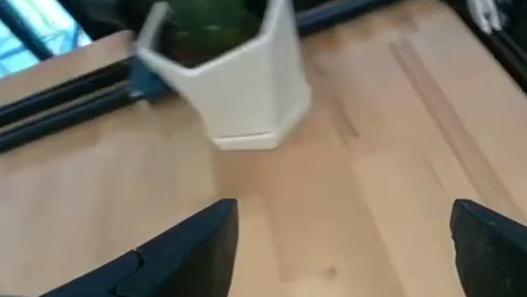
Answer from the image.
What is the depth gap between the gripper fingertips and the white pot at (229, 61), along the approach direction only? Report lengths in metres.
0.269m
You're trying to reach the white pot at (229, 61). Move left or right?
left
